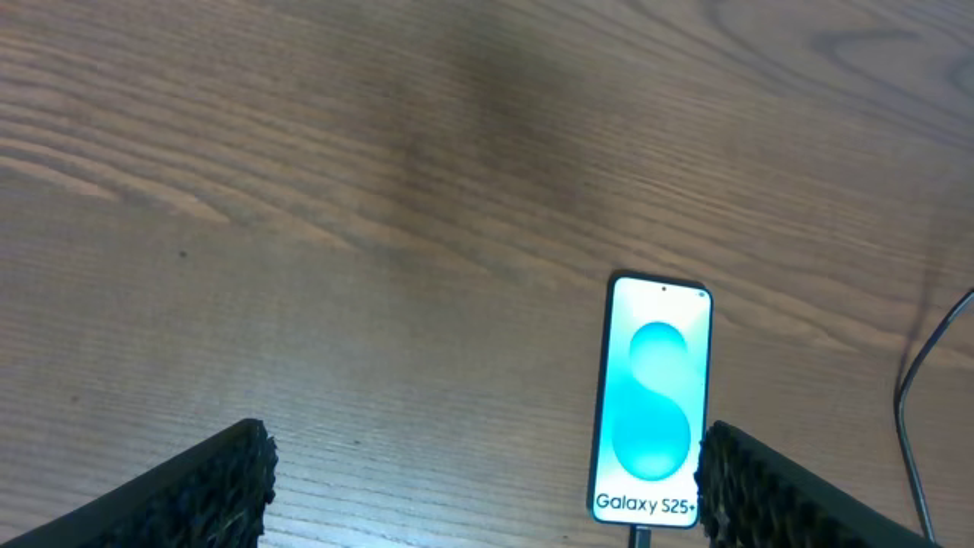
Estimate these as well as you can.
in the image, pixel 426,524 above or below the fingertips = below
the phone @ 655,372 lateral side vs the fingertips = right
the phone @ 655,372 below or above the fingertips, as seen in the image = above
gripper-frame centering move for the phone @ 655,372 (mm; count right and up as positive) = [108, -128]
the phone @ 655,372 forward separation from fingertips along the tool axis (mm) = 192
